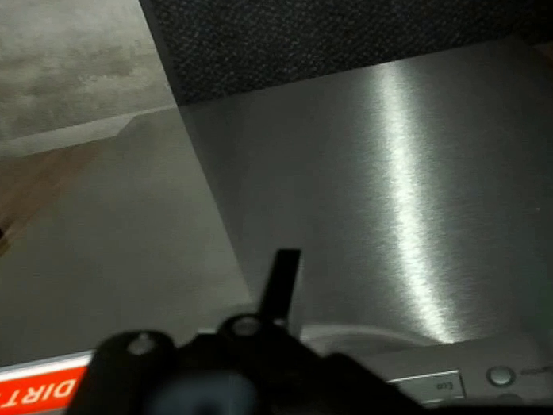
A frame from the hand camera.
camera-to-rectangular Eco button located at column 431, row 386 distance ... 269 millimetres
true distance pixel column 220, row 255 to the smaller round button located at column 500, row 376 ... 251 millimetres
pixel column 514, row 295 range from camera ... 324 millimetres
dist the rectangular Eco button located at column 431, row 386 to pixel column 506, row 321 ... 68 millimetres
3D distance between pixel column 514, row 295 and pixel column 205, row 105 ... 657 millimetres
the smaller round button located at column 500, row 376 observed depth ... 262 millimetres
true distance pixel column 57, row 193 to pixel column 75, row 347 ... 412 millimetres
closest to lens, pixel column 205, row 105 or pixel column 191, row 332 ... pixel column 191, row 332
